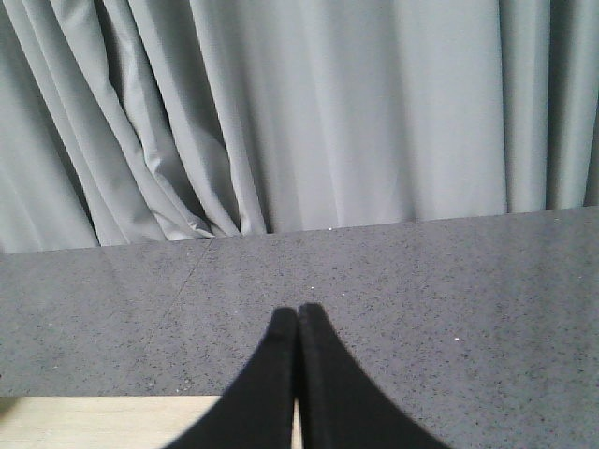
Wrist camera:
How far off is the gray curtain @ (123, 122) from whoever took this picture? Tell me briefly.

Seen from the camera, the gray curtain @ (123, 122) lies at a depth of 0.630 metres.

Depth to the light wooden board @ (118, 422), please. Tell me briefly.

The range from the camera to the light wooden board @ (118, 422) is 0.395 metres.

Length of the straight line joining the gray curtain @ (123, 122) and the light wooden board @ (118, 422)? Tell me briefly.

From the gray curtain @ (123, 122) to the light wooden board @ (118, 422) it is 0.394 metres.

